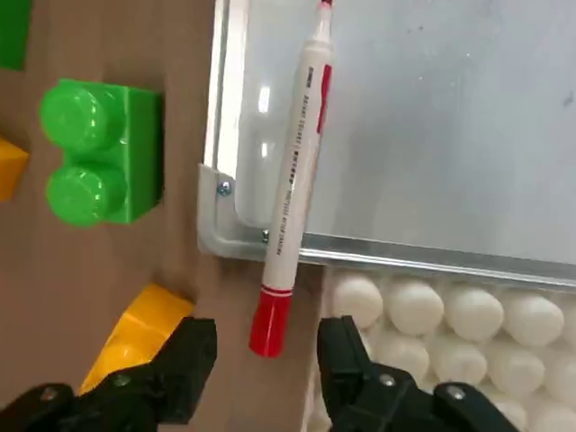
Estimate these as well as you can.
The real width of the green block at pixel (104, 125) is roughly 4.8 centimeters.
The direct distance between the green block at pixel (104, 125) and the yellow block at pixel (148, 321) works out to 10.2 centimeters.
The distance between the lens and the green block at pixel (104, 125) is 13.9 centimeters.
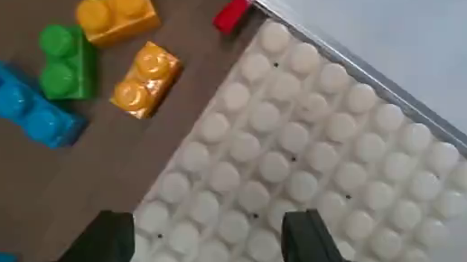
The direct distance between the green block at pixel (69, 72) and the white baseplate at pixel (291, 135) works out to 19.4 centimeters.
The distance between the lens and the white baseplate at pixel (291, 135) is 30.8 centimeters.
